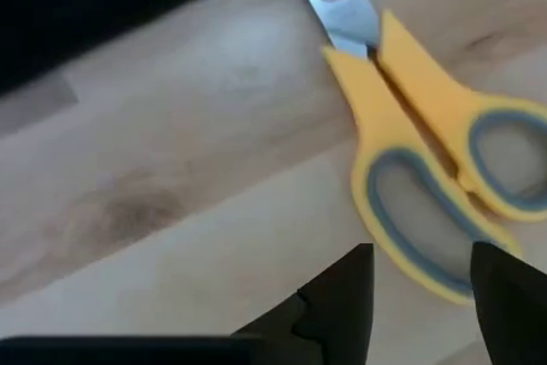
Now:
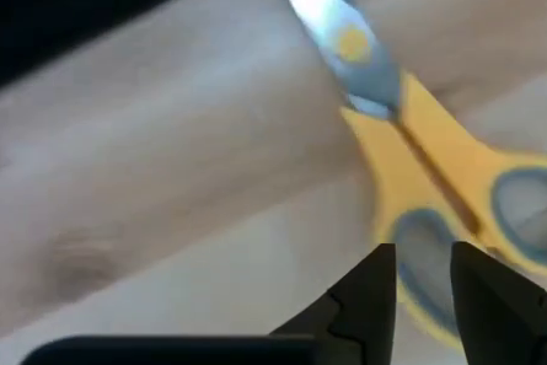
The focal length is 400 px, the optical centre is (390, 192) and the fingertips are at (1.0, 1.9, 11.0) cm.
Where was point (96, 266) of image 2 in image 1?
[160, 204]
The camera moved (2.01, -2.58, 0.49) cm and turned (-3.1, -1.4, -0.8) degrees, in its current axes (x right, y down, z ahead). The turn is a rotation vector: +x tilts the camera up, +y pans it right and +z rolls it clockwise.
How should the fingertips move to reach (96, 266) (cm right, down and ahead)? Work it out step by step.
Same point in image 1: (160, 204)
Lens distortion: small
Without the rotation = (160, 204) rotated by (3.1, 1.4, 0.8) degrees = (173, 179)
Disparity in y = 179 - 266 = -87 px
Pixels from centre = 179 - 192 = -13 px
Depth = (focal length * move down - pixels from centre * move ahead) / disparity = (400 * (-2.58) - (-13) * 0.49) / (-87) = (-1032 - (-6.37)) / (-87) = -1025.63 / (-87) = 11.8 cm
Right of the camera = (x - centre x) * depth / focal length = (96 - 390) * 11.8 / 400 = -8.7 cm
Down from the camera = (y - centre y) * depth / focal length = (266 - 192) * 11.8 / 400 = 2.2 cm
From the fingertips = (right, down, depth) - fingertips = (-8.7, 2.2, 11.8) - (1.0, 1.9, 11.0) = (-9.7, 0.3, 0.8) cm
Is that point where the fingertips would close? no
